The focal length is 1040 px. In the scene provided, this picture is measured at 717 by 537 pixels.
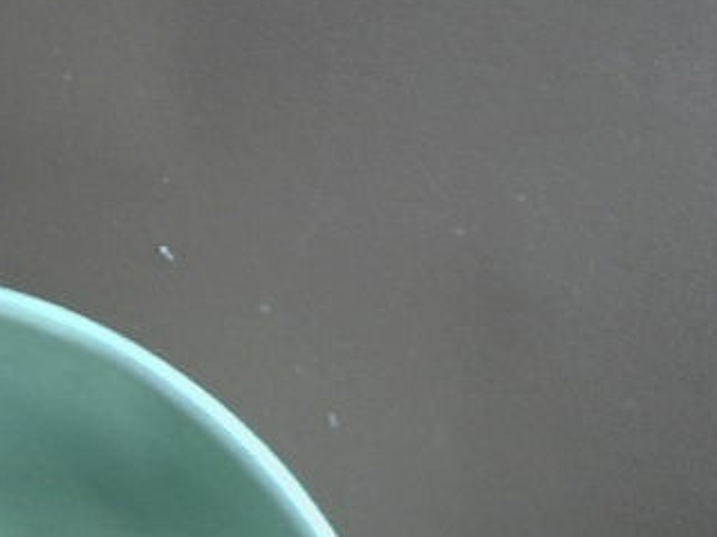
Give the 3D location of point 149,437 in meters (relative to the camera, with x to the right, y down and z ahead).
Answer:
(-0.034, 0.028, 0.168)

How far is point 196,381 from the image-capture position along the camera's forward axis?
6.81 inches

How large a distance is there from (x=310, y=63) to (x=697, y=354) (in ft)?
0.258

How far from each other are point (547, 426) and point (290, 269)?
0.160 ft

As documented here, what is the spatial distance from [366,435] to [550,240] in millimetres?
44

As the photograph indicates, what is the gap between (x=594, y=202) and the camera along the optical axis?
0.554ft

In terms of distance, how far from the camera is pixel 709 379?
0.166 m

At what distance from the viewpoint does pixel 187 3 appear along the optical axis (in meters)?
0.176

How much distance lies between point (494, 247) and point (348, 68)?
3.9 cm

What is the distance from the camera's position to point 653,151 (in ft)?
0.552

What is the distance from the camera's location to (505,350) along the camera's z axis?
16.9 cm

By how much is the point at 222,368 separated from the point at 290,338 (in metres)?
0.012

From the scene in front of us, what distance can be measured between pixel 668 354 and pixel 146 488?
0.087 meters

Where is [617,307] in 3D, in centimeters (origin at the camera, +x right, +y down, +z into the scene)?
(4.1, 0.6, 16.8)

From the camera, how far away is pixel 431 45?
0.172 metres

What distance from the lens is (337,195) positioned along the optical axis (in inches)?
6.79

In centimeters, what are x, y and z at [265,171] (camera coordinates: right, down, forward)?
(-1.6, -1.6, 17.4)

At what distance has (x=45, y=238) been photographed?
0.579 ft
